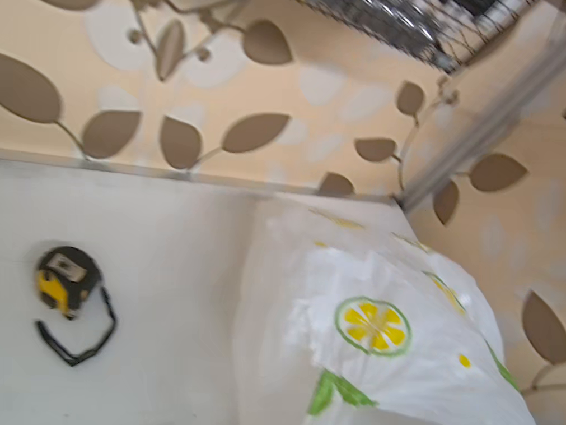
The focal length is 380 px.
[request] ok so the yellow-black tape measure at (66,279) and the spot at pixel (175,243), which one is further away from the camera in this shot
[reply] The spot at pixel (175,243) is deeper.
